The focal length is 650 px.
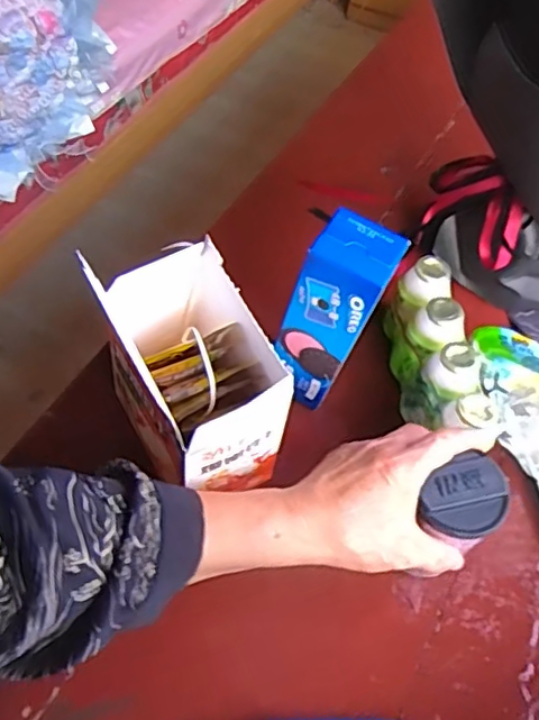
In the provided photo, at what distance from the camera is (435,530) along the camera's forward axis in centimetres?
44.8

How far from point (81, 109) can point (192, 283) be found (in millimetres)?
1067

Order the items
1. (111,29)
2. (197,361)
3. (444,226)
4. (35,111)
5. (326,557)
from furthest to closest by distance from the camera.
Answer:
(111,29) → (35,111) → (444,226) → (197,361) → (326,557)

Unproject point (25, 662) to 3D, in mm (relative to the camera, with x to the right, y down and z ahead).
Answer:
(-141, 172, 379)

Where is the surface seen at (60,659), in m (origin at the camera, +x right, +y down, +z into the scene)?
(-0.119, 0.167, 0.374)

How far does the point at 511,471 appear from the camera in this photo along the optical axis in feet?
1.86

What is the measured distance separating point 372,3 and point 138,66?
1.40m

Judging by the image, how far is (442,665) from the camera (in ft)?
1.59

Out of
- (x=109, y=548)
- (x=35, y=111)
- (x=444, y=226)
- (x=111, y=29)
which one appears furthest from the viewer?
(x=111, y=29)

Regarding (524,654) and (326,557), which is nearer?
(326,557)

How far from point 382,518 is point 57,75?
109.4 cm

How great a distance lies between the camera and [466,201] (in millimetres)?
623

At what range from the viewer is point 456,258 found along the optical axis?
67.2cm

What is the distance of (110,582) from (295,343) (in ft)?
0.76

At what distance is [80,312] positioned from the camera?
1.77m

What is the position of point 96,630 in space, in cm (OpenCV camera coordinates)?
(-9.5, 14.6, 36.3)

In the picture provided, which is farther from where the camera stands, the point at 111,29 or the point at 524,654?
the point at 111,29

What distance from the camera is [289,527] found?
1.334 ft

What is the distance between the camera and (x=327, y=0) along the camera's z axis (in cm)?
247.6

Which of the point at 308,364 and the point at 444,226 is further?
the point at 444,226

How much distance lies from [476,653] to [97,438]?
333 millimetres

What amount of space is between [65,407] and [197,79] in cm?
153.2

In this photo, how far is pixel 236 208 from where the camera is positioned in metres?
0.70
